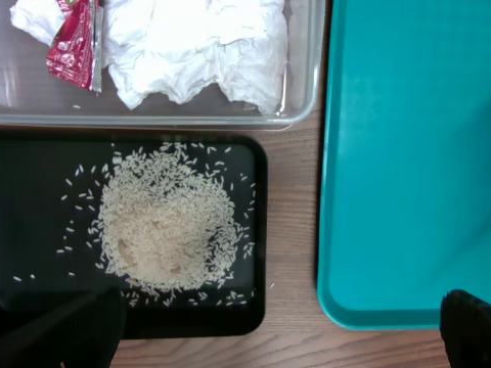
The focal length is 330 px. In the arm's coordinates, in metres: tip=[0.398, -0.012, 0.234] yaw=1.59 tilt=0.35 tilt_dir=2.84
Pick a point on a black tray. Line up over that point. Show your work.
Black tray: at (28, 159)
Where the gripper would land: (256, 188)
Offset right in the picture ≈ -0.211 m
Offset up in the picture ≈ 0.028 m
Picture right, in the arm's axes = (cos(yaw), sin(yaw)) = (cos(1.59), sin(1.59)) = (-0.019, 1.000)
Picture up, in the arm's axes = (-sin(yaw), cos(yaw)) = (-1.000, -0.019)
Move = offset right × picture right + offset up × picture up = -0.211 × (-0.019, 1.000) + 0.028 × (-1.000, -0.019) = (-0.024, -0.212) m
New position = tip + move = (0.398, -0.012) + (-0.024, -0.212) = (0.374, -0.224) m
Length of the move = √((-0.024)² + (-0.212)²) = 0.213 m
Lined up before the move (within 0.02 m)? 0.213 ≥ 0.02, so no
